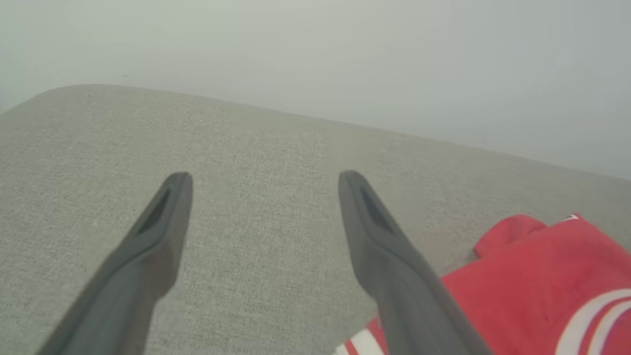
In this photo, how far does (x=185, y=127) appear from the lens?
38.8cm

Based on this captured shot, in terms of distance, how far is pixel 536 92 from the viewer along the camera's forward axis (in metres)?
0.608

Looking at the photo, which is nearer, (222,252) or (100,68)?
(222,252)

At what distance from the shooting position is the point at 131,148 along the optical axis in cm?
33.7

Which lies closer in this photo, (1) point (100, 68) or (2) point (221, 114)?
(2) point (221, 114)

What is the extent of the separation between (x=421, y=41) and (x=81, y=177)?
19.57 inches

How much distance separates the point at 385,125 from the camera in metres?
0.650

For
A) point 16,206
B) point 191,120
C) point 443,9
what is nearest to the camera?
point 16,206

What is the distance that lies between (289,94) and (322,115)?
69 millimetres

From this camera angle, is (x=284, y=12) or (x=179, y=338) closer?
(x=179, y=338)

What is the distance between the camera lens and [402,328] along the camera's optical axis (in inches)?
2.67

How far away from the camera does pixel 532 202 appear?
0.388m

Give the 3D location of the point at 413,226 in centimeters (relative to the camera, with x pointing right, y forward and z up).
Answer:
(8.0, 32.0, -4.0)

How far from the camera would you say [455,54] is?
58.1 cm

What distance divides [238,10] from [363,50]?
0.205m

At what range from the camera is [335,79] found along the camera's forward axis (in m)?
0.609

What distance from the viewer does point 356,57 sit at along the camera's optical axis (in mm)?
588

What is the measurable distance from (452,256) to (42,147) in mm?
372

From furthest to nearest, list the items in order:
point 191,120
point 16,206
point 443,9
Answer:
point 443,9, point 191,120, point 16,206

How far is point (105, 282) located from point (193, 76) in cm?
61.1

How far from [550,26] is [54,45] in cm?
80.6

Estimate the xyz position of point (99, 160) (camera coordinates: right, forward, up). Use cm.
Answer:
(-19.5, 31.6, 1.5)

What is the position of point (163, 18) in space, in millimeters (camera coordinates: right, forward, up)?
(-247, 565, 258)
